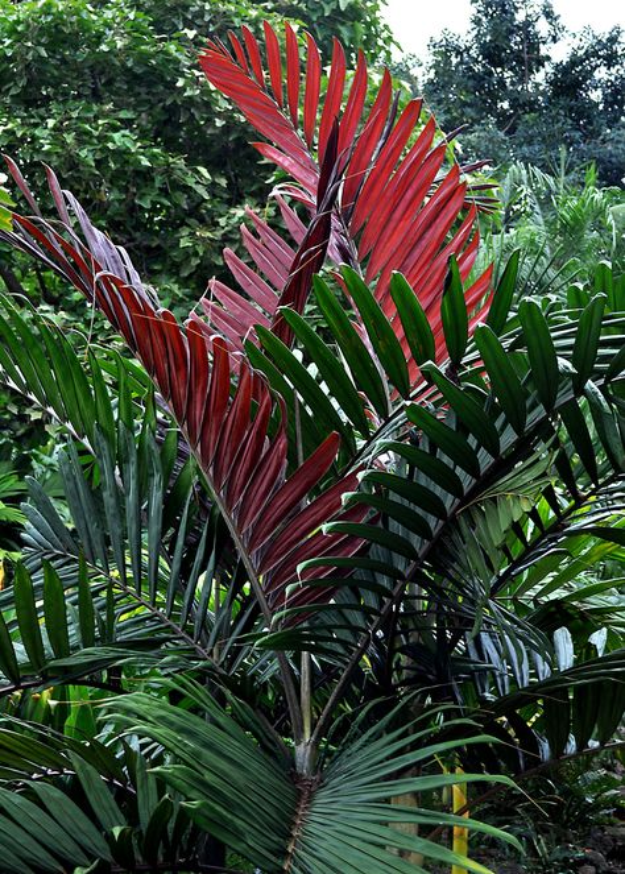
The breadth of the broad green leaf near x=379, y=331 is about 6 cm.
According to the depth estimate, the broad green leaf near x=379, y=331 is 399 cm from the camera.
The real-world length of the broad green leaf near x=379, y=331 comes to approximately 37 cm.
